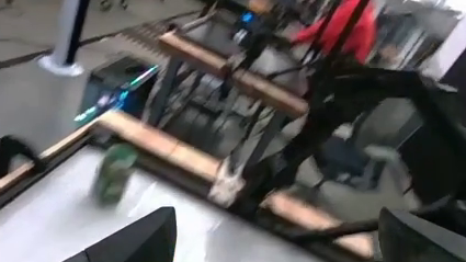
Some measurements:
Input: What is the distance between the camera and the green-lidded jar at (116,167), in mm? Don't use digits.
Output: Five hundred eighty-five millimetres
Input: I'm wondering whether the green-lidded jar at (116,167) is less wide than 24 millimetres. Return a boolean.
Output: False
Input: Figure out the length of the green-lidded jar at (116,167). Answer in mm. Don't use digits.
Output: One hundred fourteen millimetres
